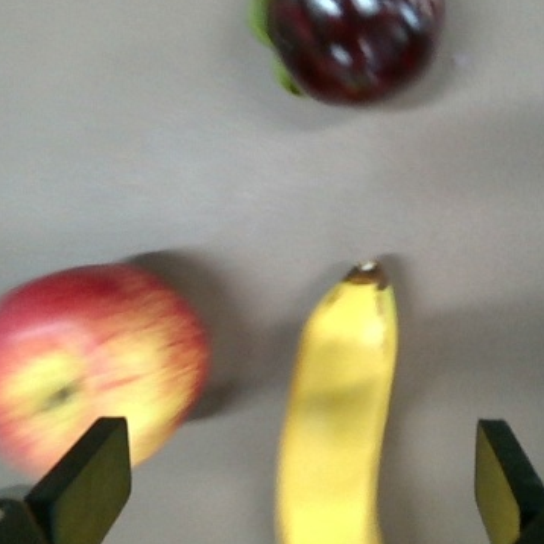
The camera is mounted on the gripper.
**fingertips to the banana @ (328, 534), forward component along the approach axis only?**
1.4 inches

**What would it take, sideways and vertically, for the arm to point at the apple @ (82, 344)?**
2.7 inches left, 1.0 inches up

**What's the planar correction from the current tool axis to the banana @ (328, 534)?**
0.3 inches right, 1.9 inches down

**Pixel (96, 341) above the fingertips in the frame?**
yes

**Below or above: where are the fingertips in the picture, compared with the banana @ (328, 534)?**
above

